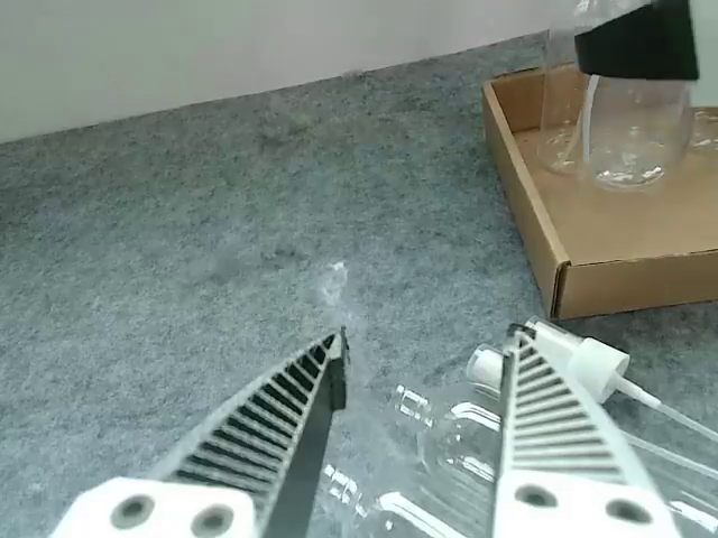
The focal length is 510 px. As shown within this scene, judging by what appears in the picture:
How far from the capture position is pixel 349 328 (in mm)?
260

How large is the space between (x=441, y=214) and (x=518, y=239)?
4.8 cm

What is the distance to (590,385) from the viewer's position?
20.3cm

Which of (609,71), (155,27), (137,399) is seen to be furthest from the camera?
(155,27)

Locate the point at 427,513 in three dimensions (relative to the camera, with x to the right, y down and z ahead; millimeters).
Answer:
(27, 96, 198)

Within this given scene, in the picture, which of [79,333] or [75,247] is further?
[75,247]

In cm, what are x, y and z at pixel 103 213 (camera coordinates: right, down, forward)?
(-18.3, -3.9, 36.7)

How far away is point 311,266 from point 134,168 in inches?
7.71

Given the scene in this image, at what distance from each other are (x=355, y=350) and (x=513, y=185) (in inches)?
4.73

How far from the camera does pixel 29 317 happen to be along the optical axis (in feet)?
1.025

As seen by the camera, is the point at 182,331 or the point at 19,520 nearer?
the point at 19,520

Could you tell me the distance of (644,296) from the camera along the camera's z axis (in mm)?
224

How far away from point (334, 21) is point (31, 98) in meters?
0.274

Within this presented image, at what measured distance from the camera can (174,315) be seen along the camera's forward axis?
0.290m

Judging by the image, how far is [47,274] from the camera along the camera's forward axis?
1.104 feet

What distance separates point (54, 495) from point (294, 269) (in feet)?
0.521

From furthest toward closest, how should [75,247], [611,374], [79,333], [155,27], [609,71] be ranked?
[155,27] → [75,247] → [79,333] → [611,374] → [609,71]

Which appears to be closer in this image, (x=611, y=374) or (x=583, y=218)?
(x=611, y=374)

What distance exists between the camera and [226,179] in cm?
36.4

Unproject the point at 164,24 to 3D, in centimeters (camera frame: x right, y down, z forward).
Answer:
(-15.2, -19.1, 39.9)

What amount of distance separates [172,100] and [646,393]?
1.371 feet

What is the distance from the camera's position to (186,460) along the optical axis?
0.087m

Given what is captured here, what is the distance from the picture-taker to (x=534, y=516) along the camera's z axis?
0.230 ft
